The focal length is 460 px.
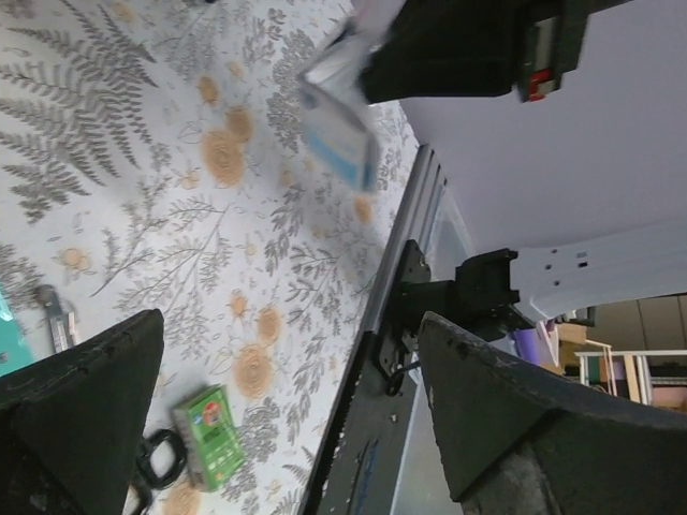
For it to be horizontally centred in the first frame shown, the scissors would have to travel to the right.
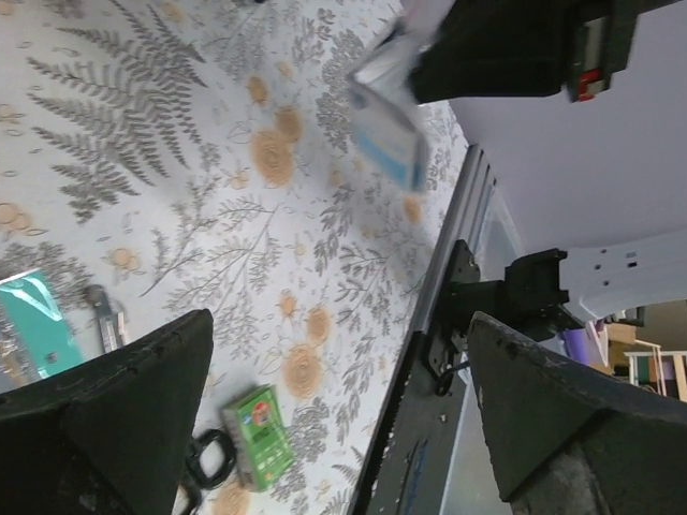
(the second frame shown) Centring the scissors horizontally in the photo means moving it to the right.
